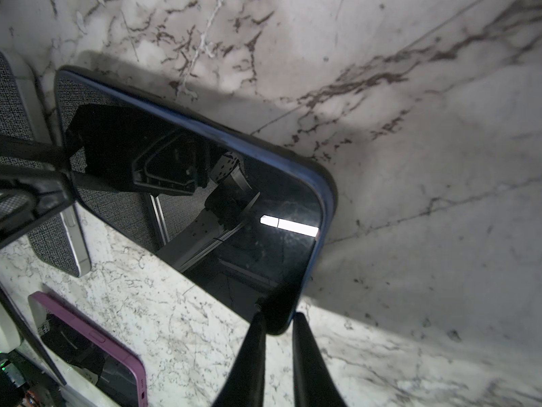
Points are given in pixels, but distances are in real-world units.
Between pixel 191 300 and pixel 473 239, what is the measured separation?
0.465 feet

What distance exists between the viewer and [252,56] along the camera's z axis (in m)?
0.083

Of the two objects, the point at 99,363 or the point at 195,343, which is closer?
the point at 195,343

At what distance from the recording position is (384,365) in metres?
0.098

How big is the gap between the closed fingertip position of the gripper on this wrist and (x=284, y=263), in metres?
0.026

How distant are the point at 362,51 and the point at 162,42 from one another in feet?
0.272

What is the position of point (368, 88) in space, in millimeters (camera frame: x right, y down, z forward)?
(31, -34, 70)

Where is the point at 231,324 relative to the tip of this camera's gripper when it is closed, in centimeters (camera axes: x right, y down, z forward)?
(-2.5, 1.8, 3.8)

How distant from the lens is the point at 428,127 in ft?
0.218

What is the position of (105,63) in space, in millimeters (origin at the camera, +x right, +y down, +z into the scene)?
(-82, -66, 115)

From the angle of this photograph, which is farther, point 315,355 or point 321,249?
point 321,249

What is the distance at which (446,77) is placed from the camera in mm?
61

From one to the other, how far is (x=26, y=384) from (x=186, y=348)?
1.264ft

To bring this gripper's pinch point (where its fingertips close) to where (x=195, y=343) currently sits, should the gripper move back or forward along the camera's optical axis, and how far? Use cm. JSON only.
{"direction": "forward", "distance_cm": 6.0}

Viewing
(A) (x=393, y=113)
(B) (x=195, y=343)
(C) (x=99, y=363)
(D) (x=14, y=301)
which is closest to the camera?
(A) (x=393, y=113)

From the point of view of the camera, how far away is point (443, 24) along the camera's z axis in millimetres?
58

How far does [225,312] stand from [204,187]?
0.245ft

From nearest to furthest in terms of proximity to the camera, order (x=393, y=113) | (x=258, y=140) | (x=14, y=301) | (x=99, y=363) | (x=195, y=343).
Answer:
1. (x=393, y=113)
2. (x=258, y=140)
3. (x=195, y=343)
4. (x=99, y=363)
5. (x=14, y=301)

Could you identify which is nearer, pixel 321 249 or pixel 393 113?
pixel 393 113

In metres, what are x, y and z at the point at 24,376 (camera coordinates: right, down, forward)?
(-0.353, 0.233, 0.349)

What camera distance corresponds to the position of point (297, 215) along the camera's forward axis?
82mm

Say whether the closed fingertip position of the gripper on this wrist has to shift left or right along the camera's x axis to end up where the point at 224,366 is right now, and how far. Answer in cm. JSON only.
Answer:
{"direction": "left", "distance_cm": 3.2}

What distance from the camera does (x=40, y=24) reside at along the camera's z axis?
0.417ft

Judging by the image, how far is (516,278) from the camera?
0.069m

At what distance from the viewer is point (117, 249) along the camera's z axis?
162 mm

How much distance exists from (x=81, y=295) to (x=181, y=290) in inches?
5.21
